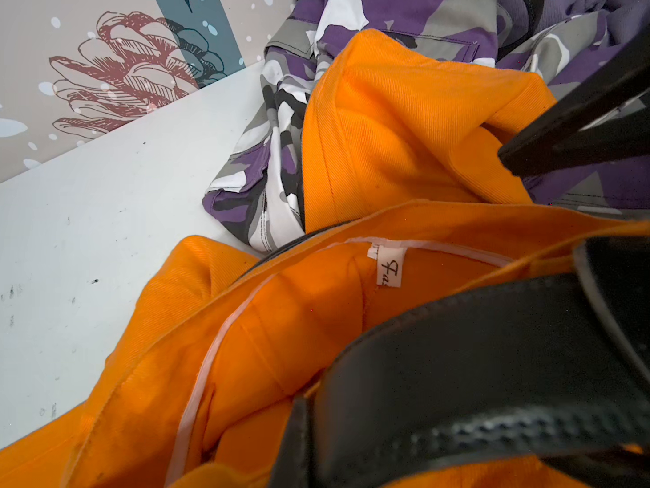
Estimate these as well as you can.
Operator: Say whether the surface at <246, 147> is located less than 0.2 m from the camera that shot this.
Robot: No.
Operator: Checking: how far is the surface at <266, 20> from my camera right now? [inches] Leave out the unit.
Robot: 19.4
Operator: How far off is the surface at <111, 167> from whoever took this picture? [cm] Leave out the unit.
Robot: 39.4
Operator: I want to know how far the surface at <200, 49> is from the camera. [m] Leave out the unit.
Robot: 0.473
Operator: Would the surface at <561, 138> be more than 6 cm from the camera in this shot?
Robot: Yes.
